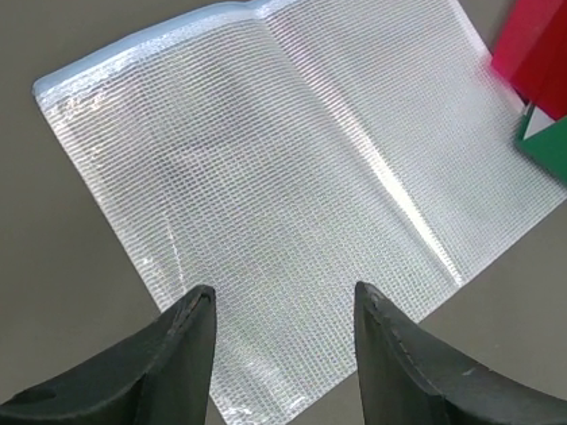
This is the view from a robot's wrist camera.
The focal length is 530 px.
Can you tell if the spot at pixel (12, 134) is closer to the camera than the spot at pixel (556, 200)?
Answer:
yes
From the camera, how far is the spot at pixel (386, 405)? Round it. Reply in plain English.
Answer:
The picture puts the spot at pixel (386, 405) at a depth of 10 centimetres.
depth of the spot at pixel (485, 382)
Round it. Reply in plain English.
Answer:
From where the picture was taken, the spot at pixel (485, 382) is about 8 centimetres away.
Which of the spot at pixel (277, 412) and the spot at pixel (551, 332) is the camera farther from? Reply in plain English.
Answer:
Of the spot at pixel (277, 412) and the spot at pixel (551, 332), the more remote from the camera is the spot at pixel (551, 332).
